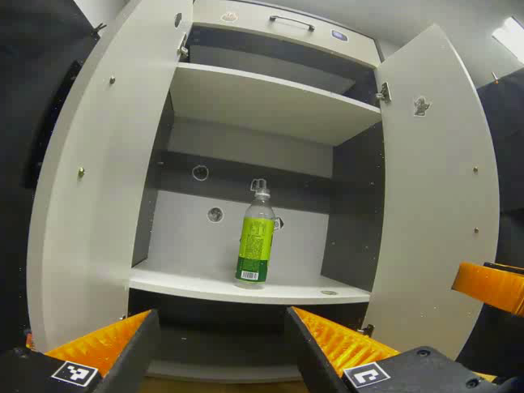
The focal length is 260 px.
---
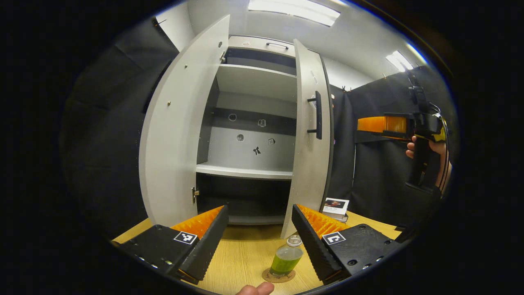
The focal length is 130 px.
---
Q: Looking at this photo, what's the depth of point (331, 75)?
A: 149.9 centimeters
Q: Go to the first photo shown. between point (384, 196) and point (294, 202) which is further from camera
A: Point (294, 202)
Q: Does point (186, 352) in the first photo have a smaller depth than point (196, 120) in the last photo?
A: Nope
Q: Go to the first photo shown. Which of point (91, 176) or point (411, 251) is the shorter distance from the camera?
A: Point (91, 176)
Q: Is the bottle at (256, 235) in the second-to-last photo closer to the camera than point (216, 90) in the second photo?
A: Yep
